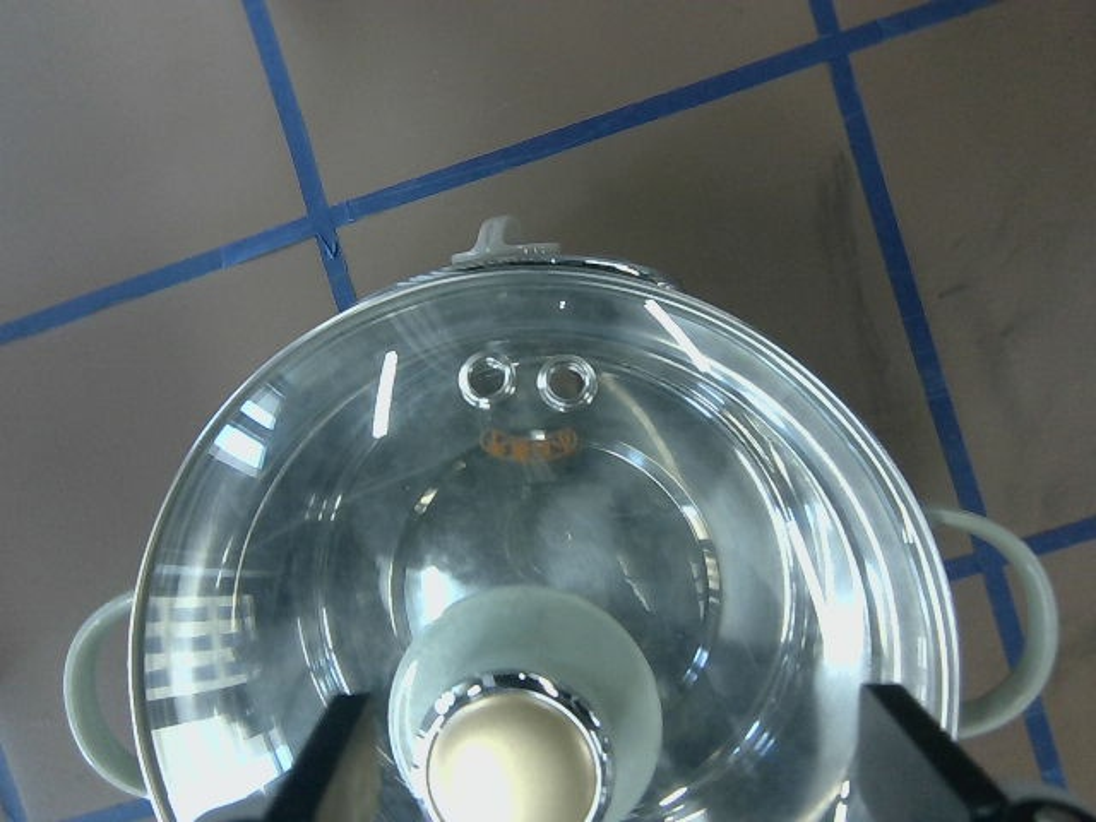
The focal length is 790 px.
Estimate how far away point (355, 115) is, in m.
0.36
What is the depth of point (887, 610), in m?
0.23
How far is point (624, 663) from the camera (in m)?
0.19
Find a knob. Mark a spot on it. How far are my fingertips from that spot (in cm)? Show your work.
Where the fingertips would meet: at (611, 703), depth ≈ 16.0 cm
Knob: at (516, 761), depth ≈ 16.7 cm
Forward = object depth − fingertip depth = 16.7 − 16.0 = 0.7 cm
Right of the fingertips ≈ -2.0 cm
Down from the fingertips ≈ 1.5 cm
Total distance = √(forward² + right² + down²) = √(0.7² + (-2.0)² + 1.5²) = 2.6 cm
